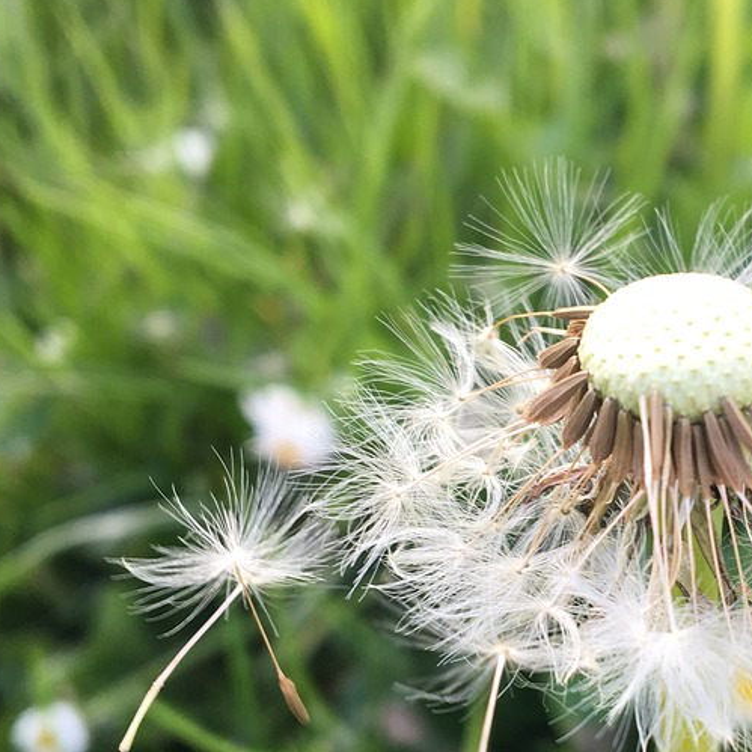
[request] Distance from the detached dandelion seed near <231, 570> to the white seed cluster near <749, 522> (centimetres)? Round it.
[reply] 3 centimeters
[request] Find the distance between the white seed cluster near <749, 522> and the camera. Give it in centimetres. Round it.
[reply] 12 centimeters
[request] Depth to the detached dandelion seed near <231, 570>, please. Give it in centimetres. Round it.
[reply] 13 centimeters
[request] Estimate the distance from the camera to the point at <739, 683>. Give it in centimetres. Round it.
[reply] 12 centimeters
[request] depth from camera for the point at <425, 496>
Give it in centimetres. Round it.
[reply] 13 centimeters
